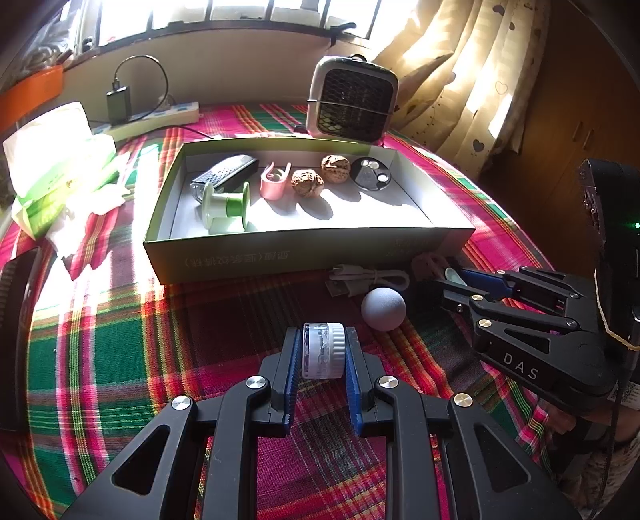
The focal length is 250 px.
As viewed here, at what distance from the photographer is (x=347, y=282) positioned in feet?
0.492

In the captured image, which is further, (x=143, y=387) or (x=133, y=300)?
(x=133, y=300)

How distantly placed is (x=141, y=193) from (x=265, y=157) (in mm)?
129

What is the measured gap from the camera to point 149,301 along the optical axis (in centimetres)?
12.1

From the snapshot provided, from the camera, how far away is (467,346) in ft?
0.474

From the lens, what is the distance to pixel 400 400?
2.63 inches

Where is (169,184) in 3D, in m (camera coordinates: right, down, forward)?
(-0.112, -0.065, 0.151)

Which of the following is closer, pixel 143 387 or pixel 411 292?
pixel 143 387

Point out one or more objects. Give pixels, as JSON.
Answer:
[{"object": "small clear jar", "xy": [326, 356]}]

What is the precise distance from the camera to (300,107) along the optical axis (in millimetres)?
470

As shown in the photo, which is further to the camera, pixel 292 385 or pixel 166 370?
pixel 166 370

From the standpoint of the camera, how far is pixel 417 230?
0.512ft

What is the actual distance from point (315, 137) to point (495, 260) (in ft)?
0.917

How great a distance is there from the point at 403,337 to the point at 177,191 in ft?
0.674

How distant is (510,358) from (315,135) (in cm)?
33.2

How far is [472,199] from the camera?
313 mm

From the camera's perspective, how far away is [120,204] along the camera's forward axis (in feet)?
0.540

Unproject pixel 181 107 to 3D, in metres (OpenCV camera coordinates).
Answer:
(-0.245, -0.293, 0.313)
